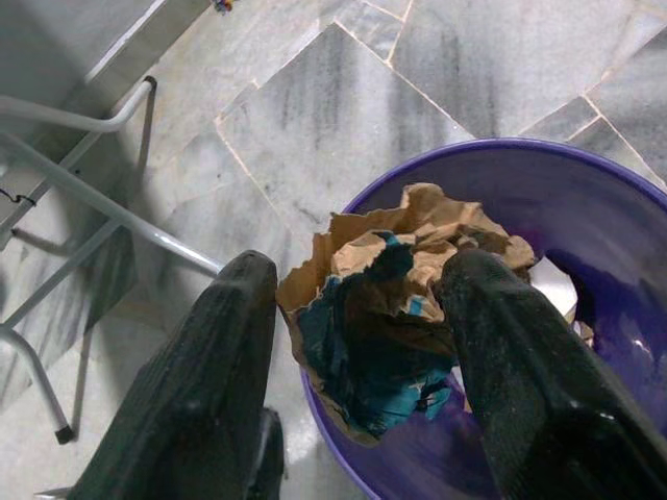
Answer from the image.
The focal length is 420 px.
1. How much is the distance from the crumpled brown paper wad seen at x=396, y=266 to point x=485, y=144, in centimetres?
Somewhere around 24.3 centimetres.
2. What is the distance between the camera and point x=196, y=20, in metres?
It's 0.990 metres away.
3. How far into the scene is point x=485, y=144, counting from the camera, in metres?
Approximately 0.314 metres.
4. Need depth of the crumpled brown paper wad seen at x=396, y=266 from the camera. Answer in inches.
Looks like 4.2 inches.
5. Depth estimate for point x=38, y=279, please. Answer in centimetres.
It's about 105.7 centimetres away.
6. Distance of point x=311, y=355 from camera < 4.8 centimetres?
No.
